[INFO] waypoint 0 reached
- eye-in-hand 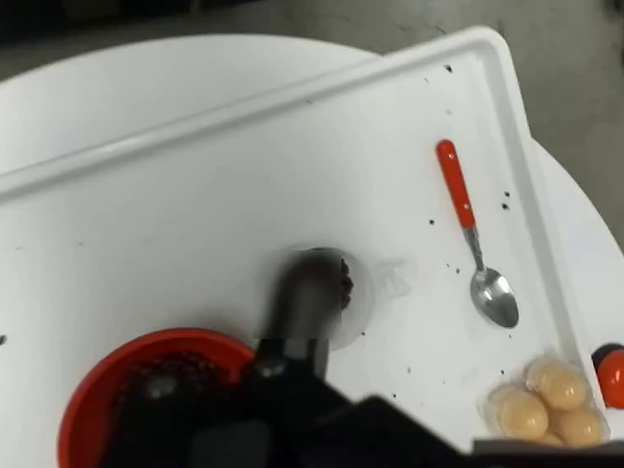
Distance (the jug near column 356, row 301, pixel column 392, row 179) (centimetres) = 12
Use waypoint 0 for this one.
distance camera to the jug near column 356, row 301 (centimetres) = 55
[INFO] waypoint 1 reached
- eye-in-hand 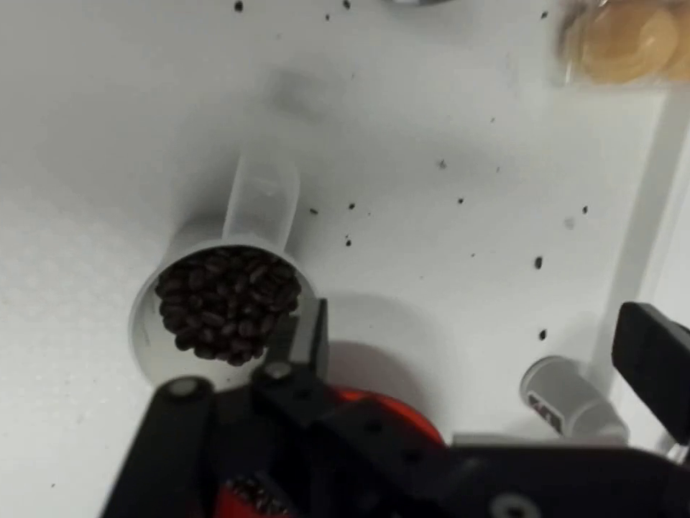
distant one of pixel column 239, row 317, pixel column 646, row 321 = pixel column 239, row 317
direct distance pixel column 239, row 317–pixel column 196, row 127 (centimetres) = 10
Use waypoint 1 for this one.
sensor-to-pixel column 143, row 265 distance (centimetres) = 30
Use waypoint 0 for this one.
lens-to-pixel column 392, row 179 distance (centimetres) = 55
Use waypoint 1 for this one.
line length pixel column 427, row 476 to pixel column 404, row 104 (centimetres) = 26
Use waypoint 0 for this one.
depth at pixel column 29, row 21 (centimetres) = 113
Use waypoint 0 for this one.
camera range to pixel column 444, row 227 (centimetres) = 57
